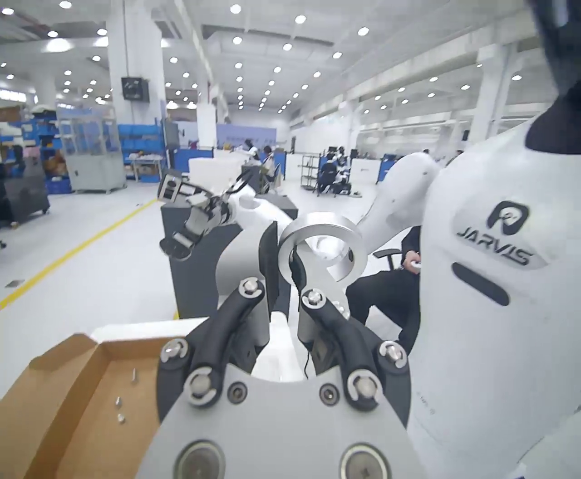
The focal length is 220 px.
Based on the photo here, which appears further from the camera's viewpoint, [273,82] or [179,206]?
[273,82]

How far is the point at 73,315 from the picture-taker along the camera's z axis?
1.60 meters

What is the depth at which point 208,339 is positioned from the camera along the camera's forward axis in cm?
7.0

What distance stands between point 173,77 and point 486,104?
8287 mm

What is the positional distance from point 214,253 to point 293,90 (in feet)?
24.55

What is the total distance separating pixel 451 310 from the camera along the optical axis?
0.838ft

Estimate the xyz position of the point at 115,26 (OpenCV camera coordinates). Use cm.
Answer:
(-323.3, -417.8, 372.3)

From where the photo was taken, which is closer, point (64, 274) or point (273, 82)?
point (64, 274)

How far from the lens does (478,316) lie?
0.730 ft

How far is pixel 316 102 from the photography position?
275.55 inches

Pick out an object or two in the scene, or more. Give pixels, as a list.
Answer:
- ring [323, 245]

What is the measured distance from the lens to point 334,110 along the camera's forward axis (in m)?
6.74

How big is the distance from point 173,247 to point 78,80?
8.02m

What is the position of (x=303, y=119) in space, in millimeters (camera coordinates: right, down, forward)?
(676, -4019, 6965)

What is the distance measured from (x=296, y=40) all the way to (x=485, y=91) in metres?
4.63

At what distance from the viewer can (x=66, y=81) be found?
4993mm

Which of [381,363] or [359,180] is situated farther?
[359,180]

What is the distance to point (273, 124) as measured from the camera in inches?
282.22
